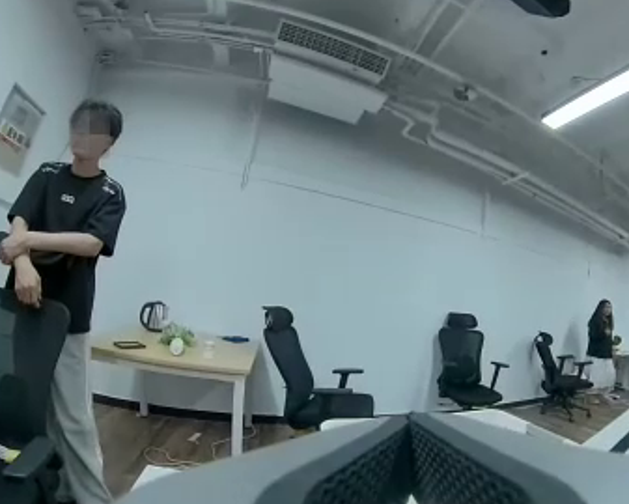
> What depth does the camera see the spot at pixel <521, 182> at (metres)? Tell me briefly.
Around 2.72m.
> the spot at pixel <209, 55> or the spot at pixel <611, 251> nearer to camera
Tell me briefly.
Closer: the spot at pixel <209, 55>
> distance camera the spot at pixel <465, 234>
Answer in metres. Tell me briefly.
Maybe 2.99m.
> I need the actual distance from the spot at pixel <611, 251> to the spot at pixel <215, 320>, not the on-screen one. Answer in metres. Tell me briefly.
It's about 6.61m.
